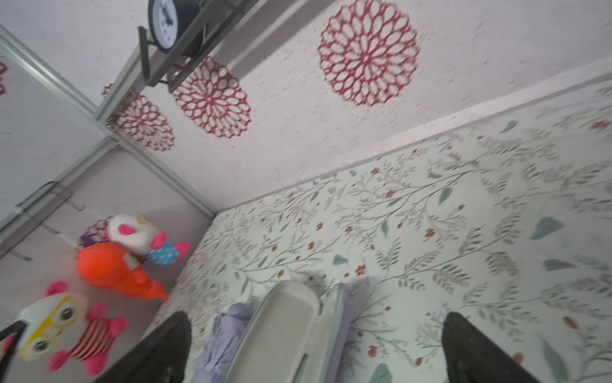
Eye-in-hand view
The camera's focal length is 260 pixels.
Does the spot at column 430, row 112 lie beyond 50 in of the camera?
Nope.
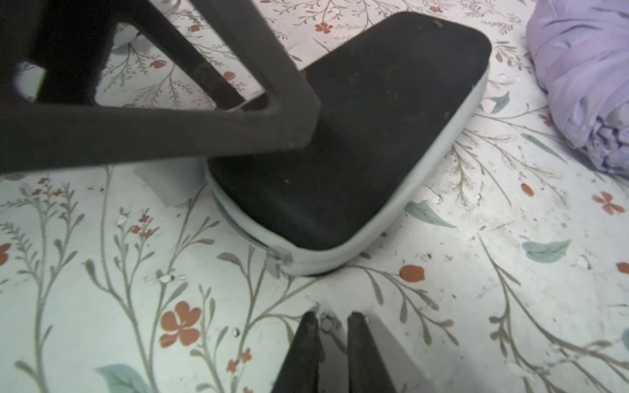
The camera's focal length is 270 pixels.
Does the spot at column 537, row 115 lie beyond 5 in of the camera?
Yep.
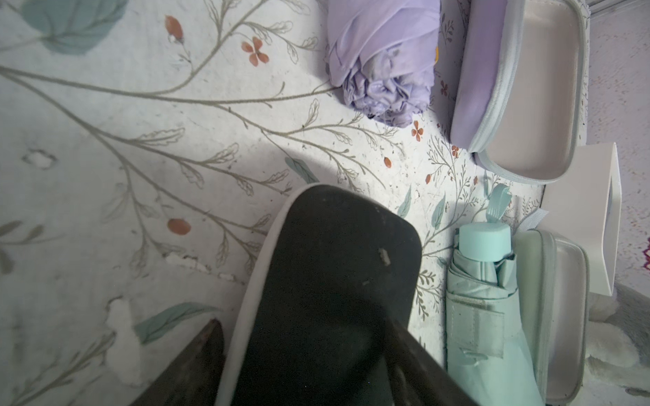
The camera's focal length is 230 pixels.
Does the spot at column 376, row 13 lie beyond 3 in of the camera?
Yep.
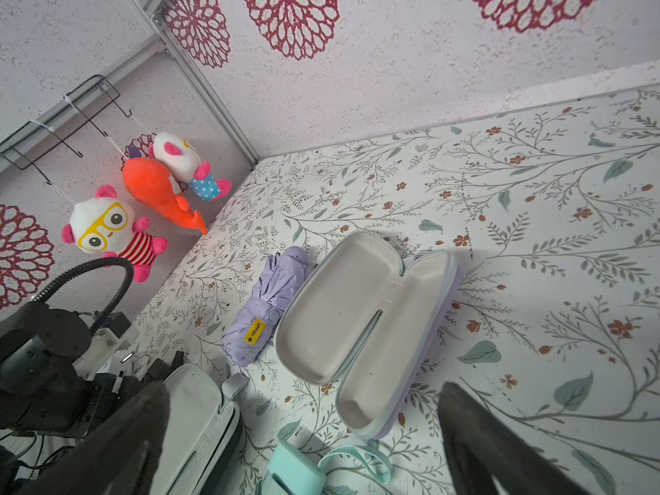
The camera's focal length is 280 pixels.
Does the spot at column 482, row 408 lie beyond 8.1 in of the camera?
Nope.
